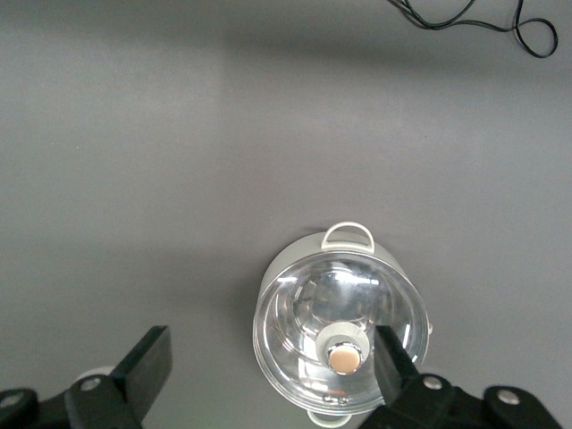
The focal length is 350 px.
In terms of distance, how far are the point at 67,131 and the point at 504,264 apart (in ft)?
2.531

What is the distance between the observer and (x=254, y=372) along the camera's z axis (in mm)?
629

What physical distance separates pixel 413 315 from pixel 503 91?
1.254 ft

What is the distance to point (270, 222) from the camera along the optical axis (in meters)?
0.586

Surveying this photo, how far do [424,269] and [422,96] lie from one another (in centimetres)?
28.5

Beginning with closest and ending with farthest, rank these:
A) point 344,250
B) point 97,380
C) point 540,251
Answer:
point 97,380
point 344,250
point 540,251

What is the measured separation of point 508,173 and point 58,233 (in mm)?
772

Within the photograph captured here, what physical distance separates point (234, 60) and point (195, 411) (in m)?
0.630

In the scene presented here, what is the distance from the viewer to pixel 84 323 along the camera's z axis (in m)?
0.624

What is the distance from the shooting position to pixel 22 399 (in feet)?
0.321

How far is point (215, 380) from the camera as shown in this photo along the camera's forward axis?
0.634m

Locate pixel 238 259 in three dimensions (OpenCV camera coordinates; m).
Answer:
(-0.087, 0.076, 0.598)

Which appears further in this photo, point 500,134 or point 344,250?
point 500,134

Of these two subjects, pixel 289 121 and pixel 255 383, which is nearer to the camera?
pixel 289 121

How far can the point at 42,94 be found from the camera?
56.5 cm

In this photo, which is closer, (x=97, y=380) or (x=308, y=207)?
(x=97, y=380)

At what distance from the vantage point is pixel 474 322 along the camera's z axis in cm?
60.2

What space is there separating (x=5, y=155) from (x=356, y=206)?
0.600m

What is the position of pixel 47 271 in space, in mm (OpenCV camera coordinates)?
(-430, 99, 611)

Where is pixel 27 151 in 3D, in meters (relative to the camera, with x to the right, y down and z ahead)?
(-0.443, -0.109, 0.580)

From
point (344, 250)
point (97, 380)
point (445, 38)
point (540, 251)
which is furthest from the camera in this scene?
point (540, 251)

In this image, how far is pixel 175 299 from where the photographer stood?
2.009ft

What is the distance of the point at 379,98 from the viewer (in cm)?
55.1
